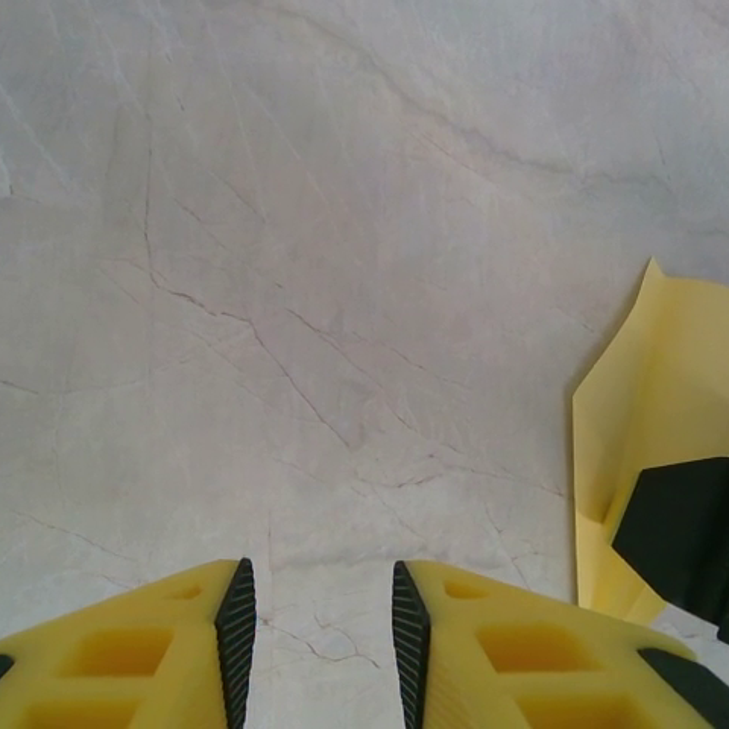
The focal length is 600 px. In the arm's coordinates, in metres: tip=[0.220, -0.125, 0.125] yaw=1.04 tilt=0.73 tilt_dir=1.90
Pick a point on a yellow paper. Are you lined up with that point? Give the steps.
Yellow paper: pixel (679, 388)
Spot straight below the gripper: (145, 504)
Gap right in the image ≈ 0.258 m
Gap up in the image ≈ 0.038 m
Image right, in the arm's axes = (cos(yaw), sin(yaw)) = (cos(1.04), sin(1.04)) = (0.506, 0.862)
Image up, in the arm's axes = (-sin(yaw), cos(yaw)) = (-0.862, 0.506)
Move = gap right * image right + gap up * image up = 0.258 * (0.506, 0.862) + 0.038 * (-0.862, 0.506) = (0.098, 0.242) m
Target = tip + move = (0.220, -0.125) + (0.098, 0.242) = (0.318, 0.117) m
Length of the move = sqrt(0.098^2 + 0.242^2) = 0.261 m
Lined up (within 0.02 m)? 0.261 >= 0.02, so no
